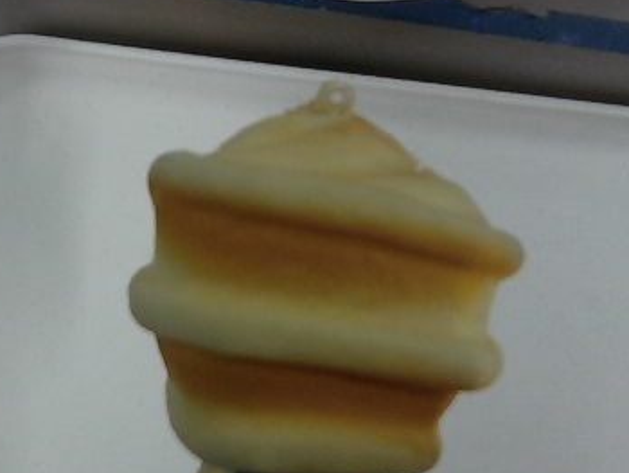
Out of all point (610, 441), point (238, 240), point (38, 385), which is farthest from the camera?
point (610, 441)

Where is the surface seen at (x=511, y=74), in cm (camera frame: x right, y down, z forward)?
(6.3, -5.2, 27.4)

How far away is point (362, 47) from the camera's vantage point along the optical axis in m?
0.27

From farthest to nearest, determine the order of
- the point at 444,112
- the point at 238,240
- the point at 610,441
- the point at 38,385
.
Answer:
the point at 610,441, the point at 38,385, the point at 444,112, the point at 238,240

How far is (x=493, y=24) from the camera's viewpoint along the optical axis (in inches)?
10.53

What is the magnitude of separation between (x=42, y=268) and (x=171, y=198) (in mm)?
174

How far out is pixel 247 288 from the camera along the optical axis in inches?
4.80

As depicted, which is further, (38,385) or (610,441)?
(610,441)

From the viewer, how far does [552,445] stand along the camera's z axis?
1.048 feet

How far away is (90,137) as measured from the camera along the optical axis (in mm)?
268

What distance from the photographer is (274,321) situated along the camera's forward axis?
121mm

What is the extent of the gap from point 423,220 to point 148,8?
16.5cm

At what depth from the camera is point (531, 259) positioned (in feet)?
0.97

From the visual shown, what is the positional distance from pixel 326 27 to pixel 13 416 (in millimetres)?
177

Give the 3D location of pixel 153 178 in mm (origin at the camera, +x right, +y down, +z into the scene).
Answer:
(-25, -9, 128)

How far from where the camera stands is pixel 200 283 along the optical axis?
0.12m

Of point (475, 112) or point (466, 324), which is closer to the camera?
point (466, 324)

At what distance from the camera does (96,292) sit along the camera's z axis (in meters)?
0.29

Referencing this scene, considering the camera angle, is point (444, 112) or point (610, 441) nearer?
point (444, 112)

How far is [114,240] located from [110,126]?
0.129 ft

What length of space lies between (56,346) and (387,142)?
0.19 meters

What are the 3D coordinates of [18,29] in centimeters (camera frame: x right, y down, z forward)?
(-9.4, -6.6, 25.7)

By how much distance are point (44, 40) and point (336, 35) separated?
9.2 cm
